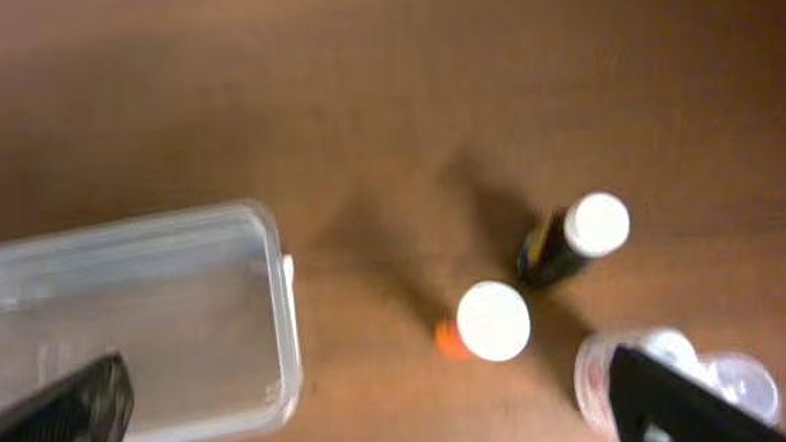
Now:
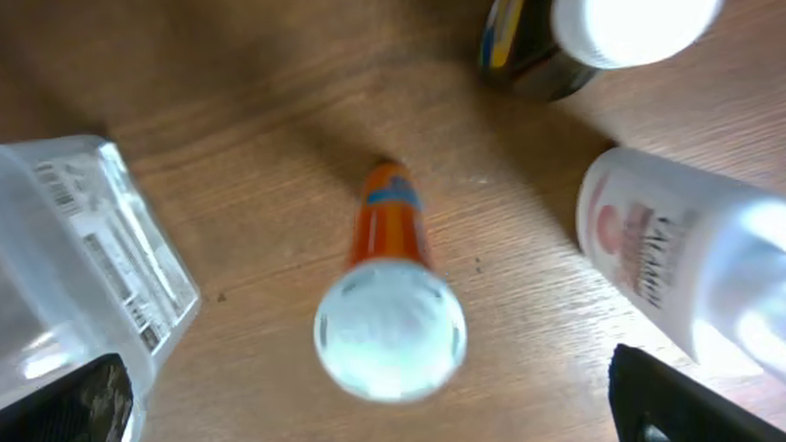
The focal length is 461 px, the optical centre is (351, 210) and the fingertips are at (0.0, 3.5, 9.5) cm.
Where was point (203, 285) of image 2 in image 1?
[306, 375]
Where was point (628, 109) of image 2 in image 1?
[602, 313]
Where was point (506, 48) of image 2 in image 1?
[537, 249]
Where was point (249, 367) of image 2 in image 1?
out of view
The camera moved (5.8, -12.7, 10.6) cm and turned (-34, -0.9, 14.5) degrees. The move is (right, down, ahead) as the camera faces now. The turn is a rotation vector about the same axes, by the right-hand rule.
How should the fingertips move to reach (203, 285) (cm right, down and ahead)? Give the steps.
Same point in image 1: (306, 375)
Lens distortion: small
Corrected for the turn = (306, 375) rotated by (34, 0.9, -14.5) degrees = (321, 100)
Shift in y = 100 - 285 = -185 px
Pixels from centre = 100 - 210 = -110 px
Depth = (focal length * move down - pixels from centre * move ahead) / shift = (461 * (-12.7) - (-110) * 10.6) / (-185) = (-5854.7 - (-1166)) / (-185) = -4688.7 / (-185) = 25.3 cm
Right of the camera = (x - centre x) * depth / focal length = (203 - 351) * 25.3 / 461 = -8.1 cm
Down from the camera = (y - centre y) * depth / focal length = (285 - 210) * 25.3 / 461 = 4.1 cm
Offset = (right, down, depth) - fingertips = (-8.1, 4.1, 25.3) - (0.0, 3.5, 9.5) = (-8.1, 0.6, 15.8) cm
Between the fingers? no
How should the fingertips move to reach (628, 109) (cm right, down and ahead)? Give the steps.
Same point in image 1: (602, 313)
Lens distortion: small
Corrected for the turn = (602, 313) rotated by (34, 0.9, -14.5) degrees = (617, -46)
Shift in y = -46 - 109 = -155 px
Pixels from centre = -46 - 210 = -256 px
Depth = (focal length * move down - pixels from centre * move ahead) / shift = (461 * (-12.7) - (-256) * 10.6) / (-155) = (-5854.7 - (-2713.6)) / (-155) = -3141.1 / (-155) = 20.3 cm
Right of the camera = (x - centre x) * depth / focal length = (628 - 351) * 20.3 / 461 = 12.2 cm
Down from the camera = (y - centre y) * depth / focal length = (109 - 210) * 20.3 / 461 = -4.4 cm
Offset = (right, down, depth) - fingertips = (12.2, -4.4, 20.3) - (0.0, 3.5, 9.5) = (12.2, -7.9, 10.8) cm
Between the fingers? no
